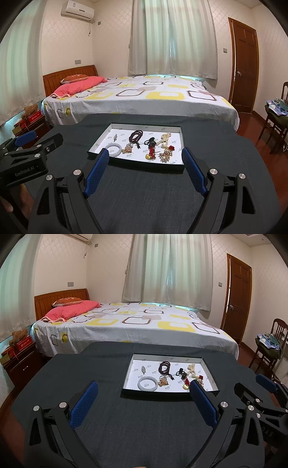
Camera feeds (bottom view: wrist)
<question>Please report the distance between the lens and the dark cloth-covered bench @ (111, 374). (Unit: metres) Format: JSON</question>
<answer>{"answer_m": 0.41}</answer>
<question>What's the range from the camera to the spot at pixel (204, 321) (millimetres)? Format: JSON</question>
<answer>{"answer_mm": 1936}</answer>
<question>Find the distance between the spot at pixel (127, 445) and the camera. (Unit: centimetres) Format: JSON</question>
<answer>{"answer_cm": 19}</answer>
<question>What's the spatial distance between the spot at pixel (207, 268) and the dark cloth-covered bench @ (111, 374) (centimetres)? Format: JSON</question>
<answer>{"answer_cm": 226}</answer>
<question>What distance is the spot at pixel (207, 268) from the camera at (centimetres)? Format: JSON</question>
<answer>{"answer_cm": 137}</answer>
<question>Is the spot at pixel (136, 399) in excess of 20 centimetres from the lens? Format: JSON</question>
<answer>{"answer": true}</answer>
